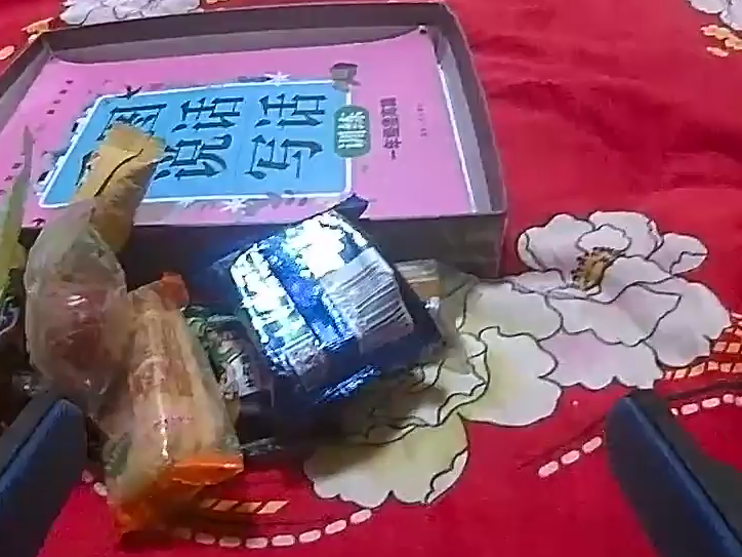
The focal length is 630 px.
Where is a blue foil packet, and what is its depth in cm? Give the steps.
Location: (331, 318)
Edge pixels: (270, 235), (364, 386)
Size in the image = sqrt((364 - 270)^2 + (386 - 235)^2) = 178 px
Real size: about 6.0 cm
Depth = focal length * real size / size in the image = 630 * 6.0 / 178 = 21.2 cm
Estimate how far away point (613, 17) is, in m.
0.434
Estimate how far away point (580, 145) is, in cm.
33.0
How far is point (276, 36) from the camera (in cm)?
43.1
